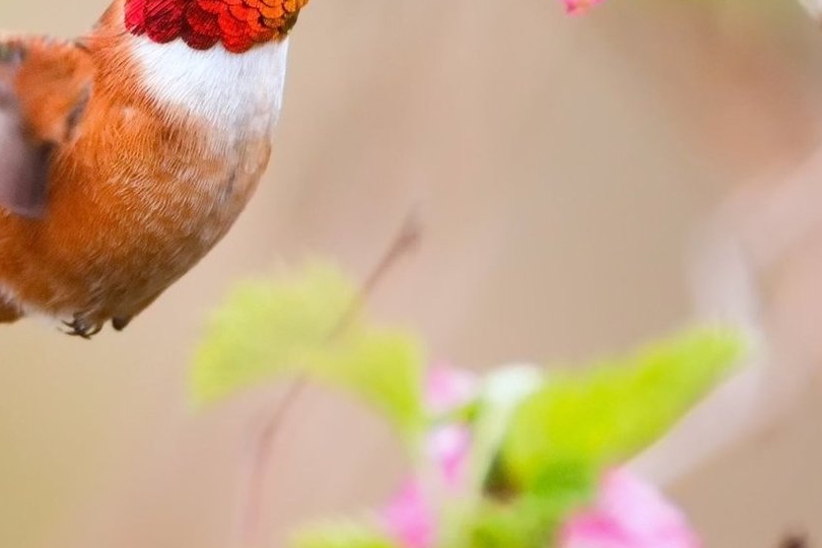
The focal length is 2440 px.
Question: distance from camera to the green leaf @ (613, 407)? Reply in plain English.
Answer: I'd estimate 228 mm.

